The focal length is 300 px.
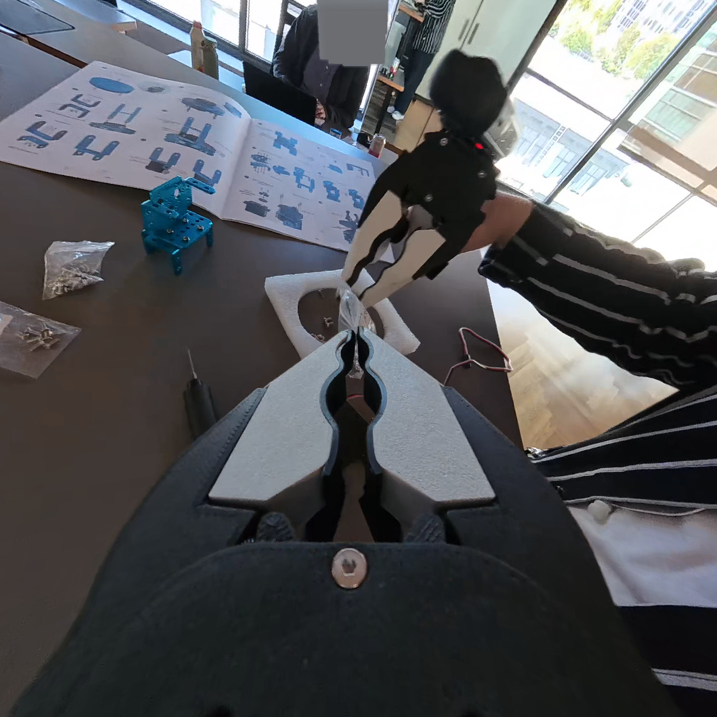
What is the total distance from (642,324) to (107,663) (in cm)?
45.8

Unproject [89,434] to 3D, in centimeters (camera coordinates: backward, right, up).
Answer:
(-17.7, -15.8, -4.5)

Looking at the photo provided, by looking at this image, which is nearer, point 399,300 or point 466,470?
point 466,470

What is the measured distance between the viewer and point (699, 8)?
2215 mm

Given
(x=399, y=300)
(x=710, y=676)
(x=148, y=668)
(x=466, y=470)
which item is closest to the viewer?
(x=148, y=668)

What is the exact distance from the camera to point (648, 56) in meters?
2.434

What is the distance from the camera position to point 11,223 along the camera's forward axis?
23.5cm

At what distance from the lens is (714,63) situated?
7.851ft

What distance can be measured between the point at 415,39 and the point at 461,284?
13.410ft

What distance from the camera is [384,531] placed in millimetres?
203

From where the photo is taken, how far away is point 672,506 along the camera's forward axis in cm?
20.3

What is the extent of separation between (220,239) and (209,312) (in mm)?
98

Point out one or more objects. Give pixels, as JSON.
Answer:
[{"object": "clear screw bag", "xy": [351, 310]}]

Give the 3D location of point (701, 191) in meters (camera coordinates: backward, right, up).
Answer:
(-3.050, 3.477, 1.690)

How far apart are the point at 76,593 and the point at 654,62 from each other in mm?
4265

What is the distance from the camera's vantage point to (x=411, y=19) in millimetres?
2997

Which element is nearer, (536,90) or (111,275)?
(111,275)

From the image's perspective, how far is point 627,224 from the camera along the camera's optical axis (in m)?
3.401
